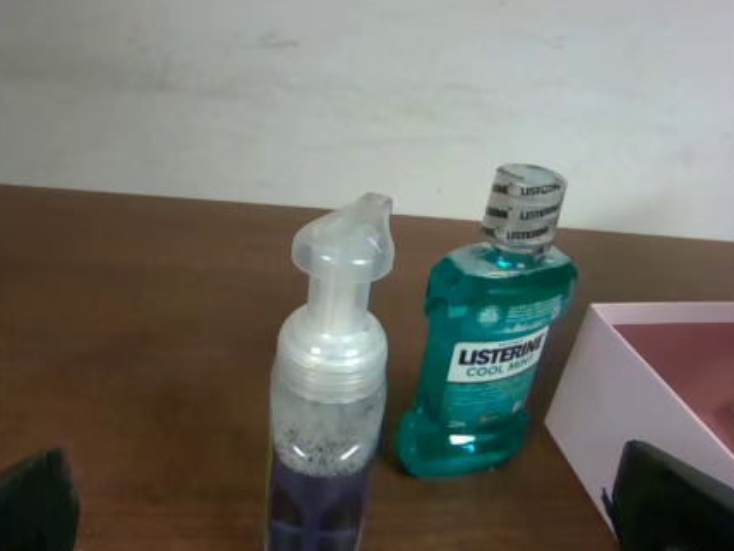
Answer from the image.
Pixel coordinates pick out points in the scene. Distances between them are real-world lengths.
### What's the spatial distance between pixel <127, 297> and pixel <561, 148>?
461 mm

### Camera-to-pixel <304, 390> range?
194 mm

### How far away from the viewer does pixel <470, 342> sit?
262 mm

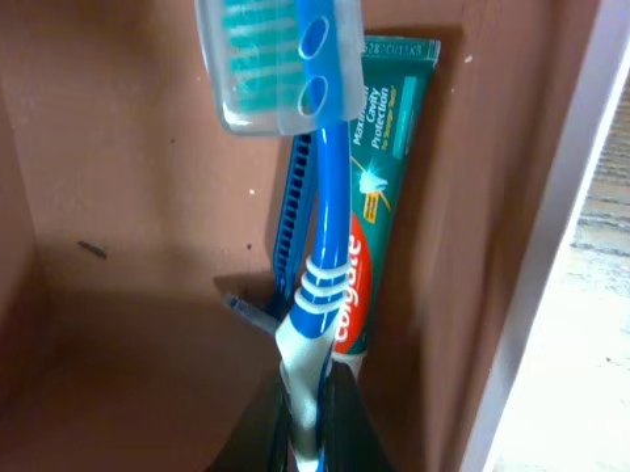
### What's the spatial distance between pixel <25, 446> and pixel <38, 418>?
14 mm

### Camera-to-pixel <374, 355> range?
210 mm

### How far away from the viewer does pixel <352, 383> sit?
83 mm

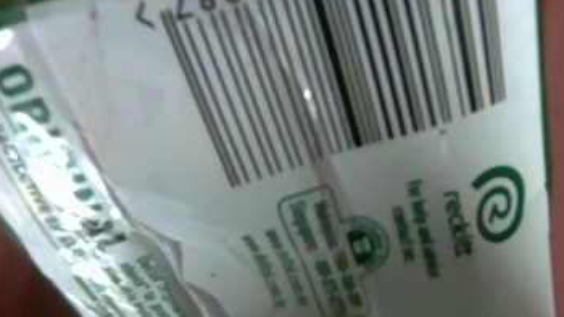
### What's the spatial distance between pixel <321, 203> and pixel <84, 211>?
21 mm

### Camera-to-pixel <84, 211> range?
49 mm

### How far away from the viewer does pixel <321, 203> sit?
47 mm

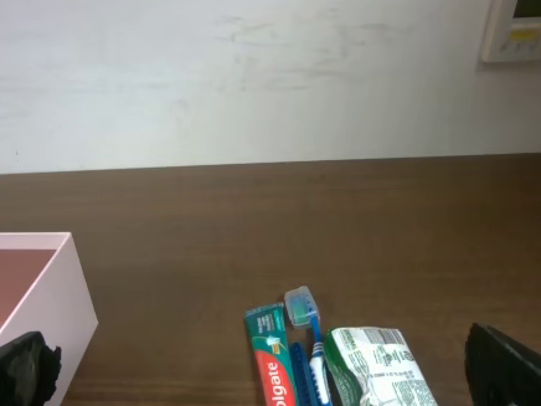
### What's the spatial distance between pixel <21, 373> and pixel <50, 293>?
202 mm

### Camera-to-pixel <398, 87> range?
595 mm

### How far away from the viewer does pixel <21, 373> sit?
79 mm

